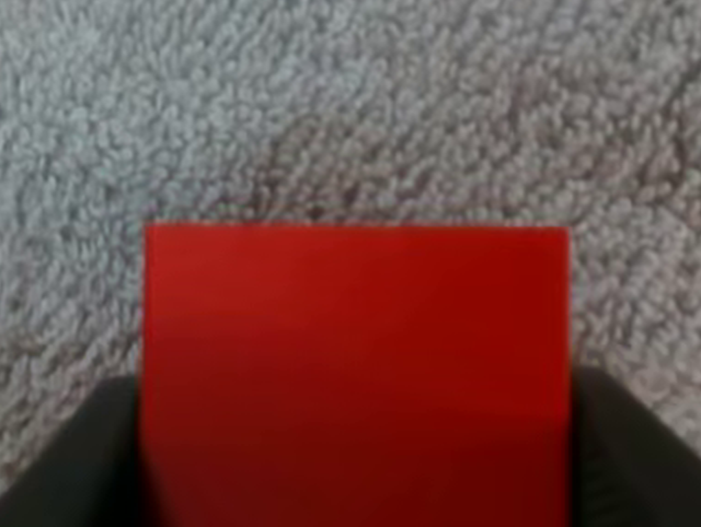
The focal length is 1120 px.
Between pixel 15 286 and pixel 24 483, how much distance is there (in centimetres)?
3.8

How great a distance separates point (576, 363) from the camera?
12.7 cm

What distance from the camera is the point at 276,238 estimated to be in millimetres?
111

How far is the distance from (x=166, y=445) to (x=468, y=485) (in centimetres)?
3.0

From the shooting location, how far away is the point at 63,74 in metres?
0.131

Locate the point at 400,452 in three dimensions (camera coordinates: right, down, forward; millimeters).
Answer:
(5, 19, 112)

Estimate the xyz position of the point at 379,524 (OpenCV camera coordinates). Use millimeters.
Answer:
(3, 26, 112)

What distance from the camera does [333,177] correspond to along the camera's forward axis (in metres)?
0.129

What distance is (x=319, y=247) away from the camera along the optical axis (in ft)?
0.365

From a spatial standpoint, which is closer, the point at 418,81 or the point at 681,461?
the point at 681,461

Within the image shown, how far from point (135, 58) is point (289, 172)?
0.023m

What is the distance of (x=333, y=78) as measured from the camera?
0.129 m

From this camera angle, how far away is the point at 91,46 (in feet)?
0.430

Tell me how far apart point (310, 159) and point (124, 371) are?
33 mm

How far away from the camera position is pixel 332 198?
0.130 m

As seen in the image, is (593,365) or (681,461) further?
(593,365)

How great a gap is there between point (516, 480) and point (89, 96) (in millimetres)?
65

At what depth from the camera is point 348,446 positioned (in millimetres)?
112

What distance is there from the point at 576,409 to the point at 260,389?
0.104 ft

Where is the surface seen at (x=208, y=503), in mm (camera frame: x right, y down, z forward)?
(-14, 24, 111)
